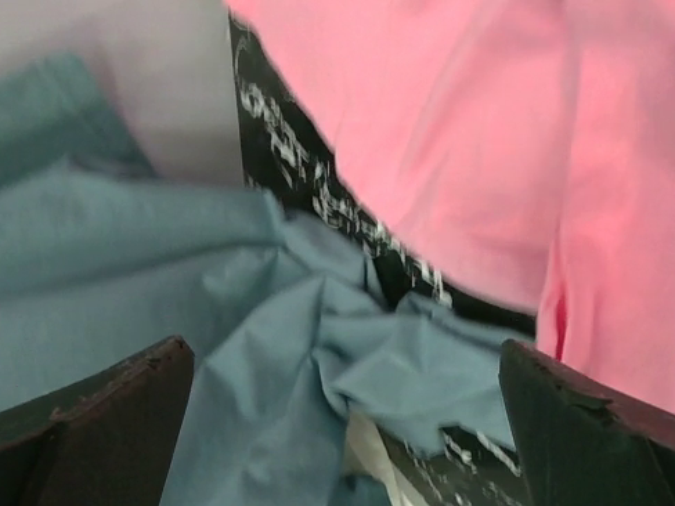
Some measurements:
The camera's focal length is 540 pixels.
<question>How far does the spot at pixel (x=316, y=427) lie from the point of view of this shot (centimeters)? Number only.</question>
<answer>40.5</answer>
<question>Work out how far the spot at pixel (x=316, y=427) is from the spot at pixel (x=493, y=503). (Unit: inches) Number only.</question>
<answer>5.6</answer>
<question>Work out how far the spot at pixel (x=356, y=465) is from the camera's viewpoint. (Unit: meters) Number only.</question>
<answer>0.473</answer>
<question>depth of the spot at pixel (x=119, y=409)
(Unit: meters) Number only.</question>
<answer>0.102</answer>
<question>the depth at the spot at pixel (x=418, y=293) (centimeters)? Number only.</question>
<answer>36.9</answer>
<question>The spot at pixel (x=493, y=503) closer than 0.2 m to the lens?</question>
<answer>No</answer>
